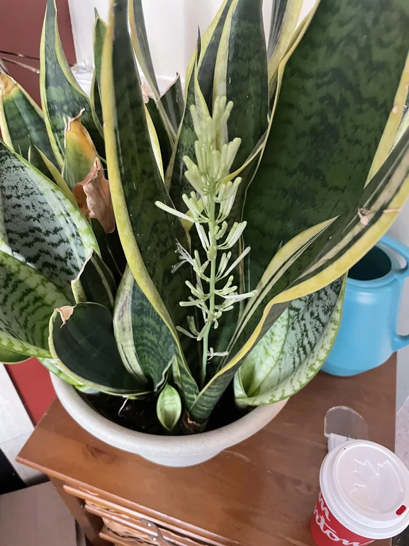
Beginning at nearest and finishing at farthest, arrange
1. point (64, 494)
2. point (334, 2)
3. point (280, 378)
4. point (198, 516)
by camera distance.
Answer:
point (334, 2), point (280, 378), point (198, 516), point (64, 494)

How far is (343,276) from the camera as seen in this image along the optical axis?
28cm

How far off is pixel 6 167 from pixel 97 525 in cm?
48

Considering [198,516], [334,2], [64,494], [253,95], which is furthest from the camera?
[64,494]

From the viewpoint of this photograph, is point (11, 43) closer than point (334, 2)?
No

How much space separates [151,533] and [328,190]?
41 centimetres

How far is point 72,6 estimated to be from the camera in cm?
51

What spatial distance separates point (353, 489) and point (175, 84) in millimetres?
367

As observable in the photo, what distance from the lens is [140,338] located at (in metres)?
0.32

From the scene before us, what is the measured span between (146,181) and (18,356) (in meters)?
0.18

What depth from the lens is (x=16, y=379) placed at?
2.19ft

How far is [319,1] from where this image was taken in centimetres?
22

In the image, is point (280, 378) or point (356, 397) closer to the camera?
point (280, 378)

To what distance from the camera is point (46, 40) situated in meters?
0.33

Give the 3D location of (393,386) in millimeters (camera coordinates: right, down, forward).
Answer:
(218, 131, 503)

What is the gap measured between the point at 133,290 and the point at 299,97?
160 millimetres

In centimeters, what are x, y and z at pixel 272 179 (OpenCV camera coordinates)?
(4, -6, 27)

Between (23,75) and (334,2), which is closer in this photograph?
(334,2)

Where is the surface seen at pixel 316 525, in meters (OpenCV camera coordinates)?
(0.10, 0.22, 0.38)

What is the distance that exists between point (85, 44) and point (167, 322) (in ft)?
1.46

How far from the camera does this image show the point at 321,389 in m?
0.50

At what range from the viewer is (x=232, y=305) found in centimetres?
30

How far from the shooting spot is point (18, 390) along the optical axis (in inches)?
27.0
